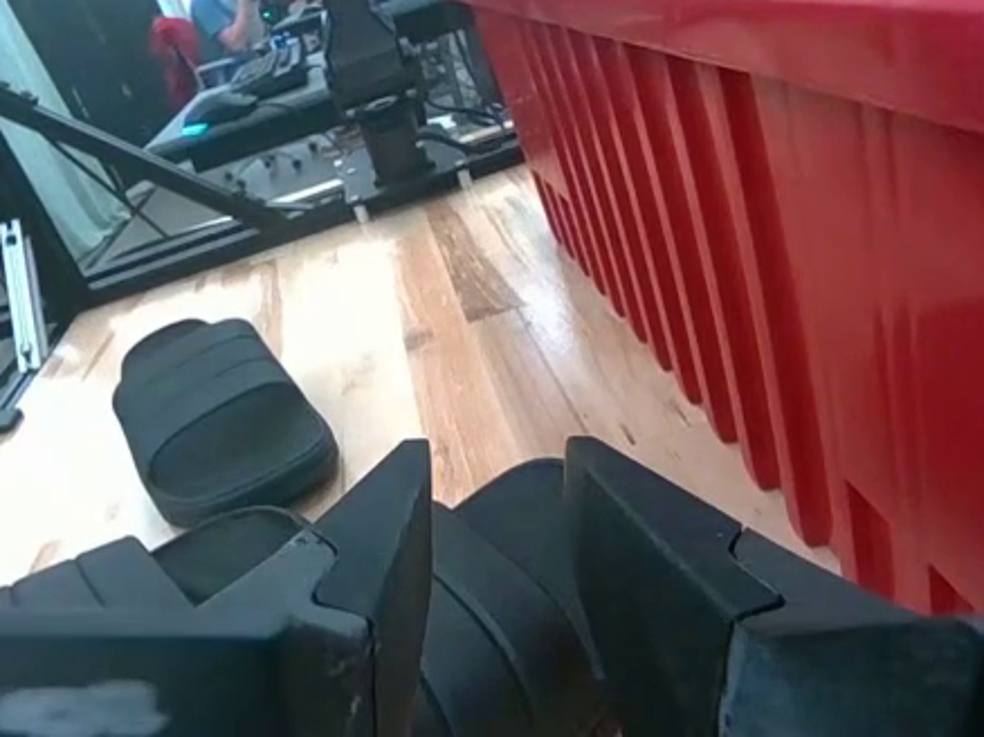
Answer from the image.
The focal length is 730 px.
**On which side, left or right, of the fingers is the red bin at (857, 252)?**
right

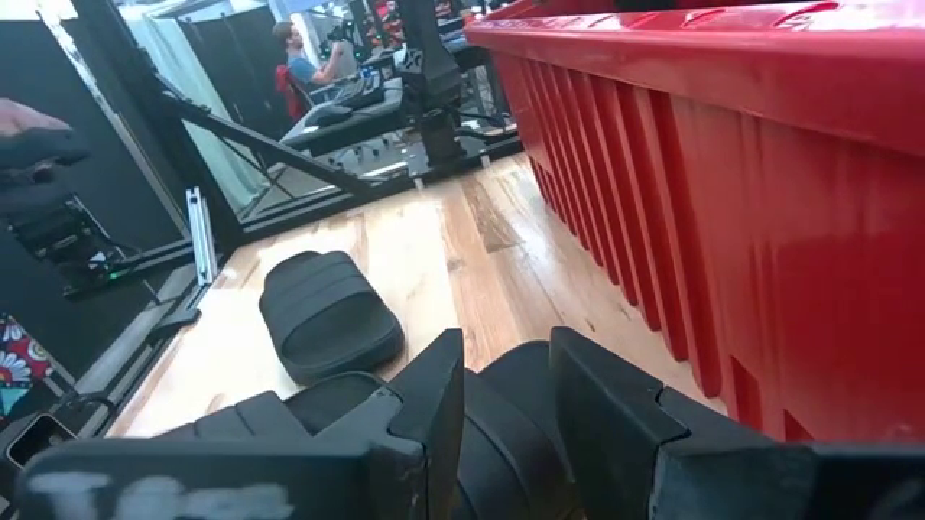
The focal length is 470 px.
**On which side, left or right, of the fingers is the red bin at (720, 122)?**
right

